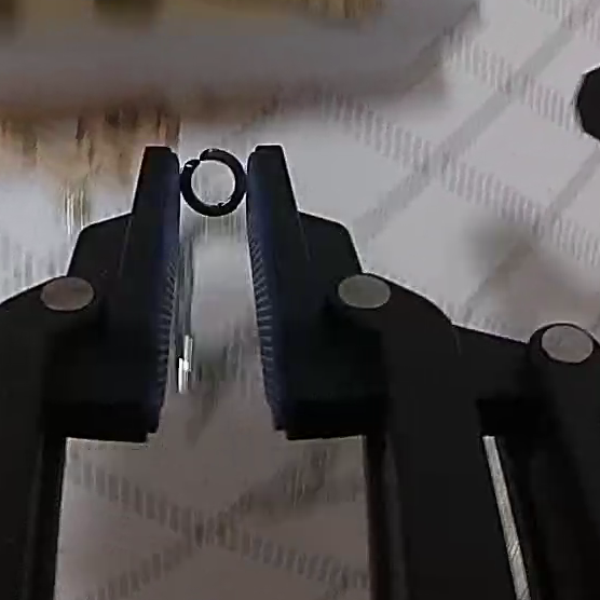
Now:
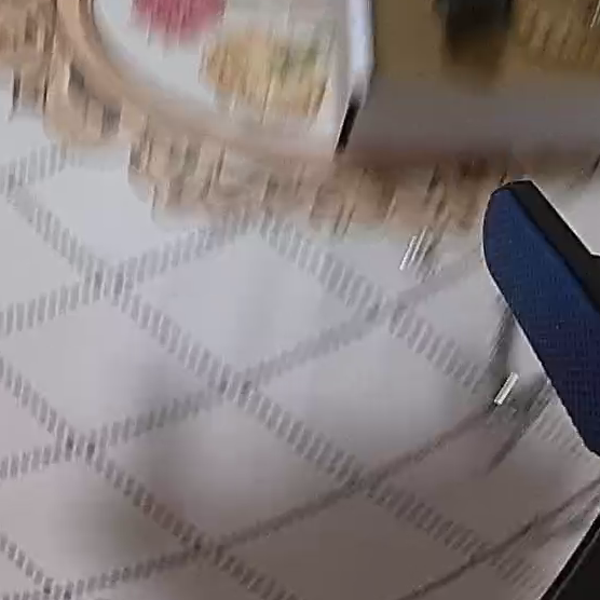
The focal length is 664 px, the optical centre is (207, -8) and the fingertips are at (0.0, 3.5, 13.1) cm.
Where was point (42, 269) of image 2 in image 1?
out of view
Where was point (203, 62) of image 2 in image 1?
out of view
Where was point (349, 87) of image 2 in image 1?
out of view
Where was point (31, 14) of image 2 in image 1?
out of view
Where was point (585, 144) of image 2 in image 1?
[255, 85]
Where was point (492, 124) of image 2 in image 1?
[143, 68]
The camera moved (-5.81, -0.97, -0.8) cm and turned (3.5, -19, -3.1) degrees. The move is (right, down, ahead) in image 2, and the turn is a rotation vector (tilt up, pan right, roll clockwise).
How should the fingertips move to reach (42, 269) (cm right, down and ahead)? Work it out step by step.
In image 1: out of view, so can't triangulate
Depth by eye ≈ 23.6 cm
Right of the camera ≈ -6.4 cm
Down from the camera ≈ 10.7 cm
From the fingertips = (right, down, depth) − fingertips = (-6.4, 10.7, 23.6) − (0.0, 3.5, 13.1) = (-6.4, 7.2, 10.5) cm
Is that point where the fingertips would close? no
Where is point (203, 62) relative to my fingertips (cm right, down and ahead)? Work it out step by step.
In image 1: out of view, so can't triangulate
Depth by eye ≈ 27.8 cm
Right of the camera = (x − centre x) × depth / focal length = (203 − 207) × 27.8 / 664 = -0.2 cm
Down from the camera = (y − centre y) × depth / focal length = (62 − (-8)) × 27.8 / 664 = 2.9 cm
From the fingertips = (right, down, depth) − fingertips = (-0.2, 2.9, 27.8) − (0.0, 3.5, 13.1) = (-0.2, -0.6, 14.7) cm
Is that point where the fingertips would close? no
